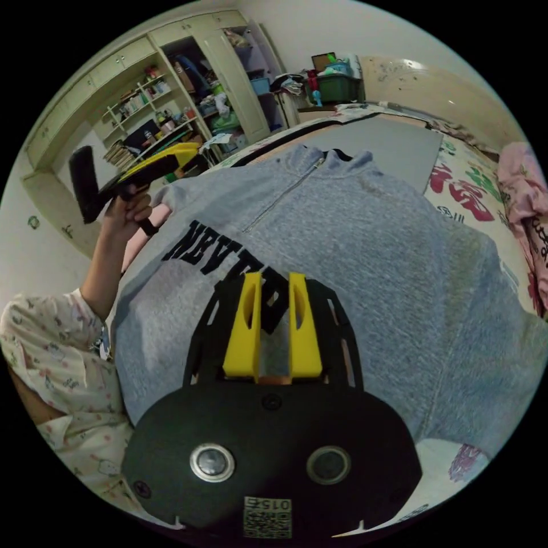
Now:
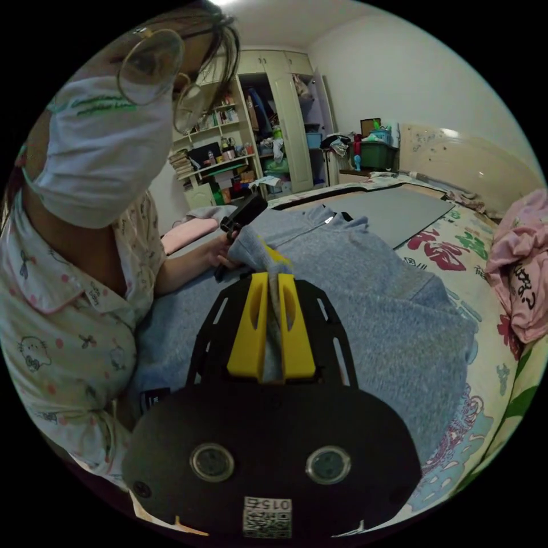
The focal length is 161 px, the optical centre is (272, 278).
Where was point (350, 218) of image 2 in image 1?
[348, 157]
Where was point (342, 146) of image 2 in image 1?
[295, 85]
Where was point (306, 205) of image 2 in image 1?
[277, 151]
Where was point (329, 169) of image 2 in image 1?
[285, 111]
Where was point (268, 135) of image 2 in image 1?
[207, 92]
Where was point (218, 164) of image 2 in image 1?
[159, 141]
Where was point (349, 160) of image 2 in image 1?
[307, 97]
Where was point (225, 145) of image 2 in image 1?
[162, 118]
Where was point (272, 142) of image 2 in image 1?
[213, 99]
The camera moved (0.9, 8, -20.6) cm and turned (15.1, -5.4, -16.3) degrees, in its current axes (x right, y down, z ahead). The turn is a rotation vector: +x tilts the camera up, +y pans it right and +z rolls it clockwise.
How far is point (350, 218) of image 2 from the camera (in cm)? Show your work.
In image 1: (348, 157)
Lens distortion: too large to triangulate
Estimated depth ≈ 65.6 cm
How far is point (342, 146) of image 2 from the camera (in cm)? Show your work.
In image 1: (295, 85)
Lens distortion: too large to triangulate
Estimated depth ≈ 217.1 cm
